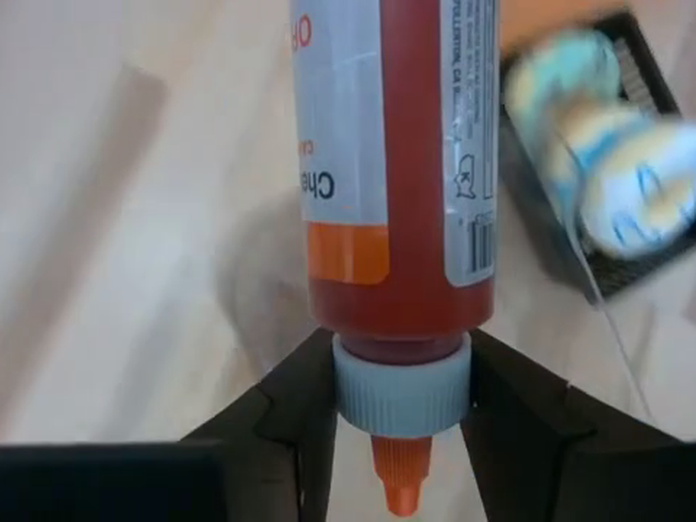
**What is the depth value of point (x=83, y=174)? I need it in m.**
roughly 0.282 meters

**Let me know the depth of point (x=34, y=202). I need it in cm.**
roughly 27.6 centimeters

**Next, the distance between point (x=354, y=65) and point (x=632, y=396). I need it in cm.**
roughly 35.0 centimeters

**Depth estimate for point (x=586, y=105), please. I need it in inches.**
roughly 10.8 inches

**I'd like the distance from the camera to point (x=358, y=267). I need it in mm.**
roughly 76 millimeters

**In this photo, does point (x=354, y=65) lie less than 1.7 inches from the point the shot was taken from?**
no

